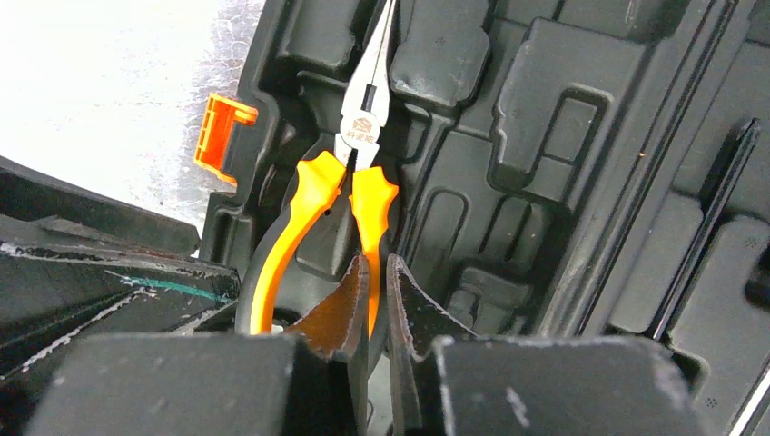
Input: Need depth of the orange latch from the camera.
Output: around 7.5 inches
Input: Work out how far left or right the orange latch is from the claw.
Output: 3.1 inches to the left
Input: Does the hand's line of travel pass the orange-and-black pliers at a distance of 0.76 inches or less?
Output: no
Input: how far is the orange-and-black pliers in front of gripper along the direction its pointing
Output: around 1.0 inches
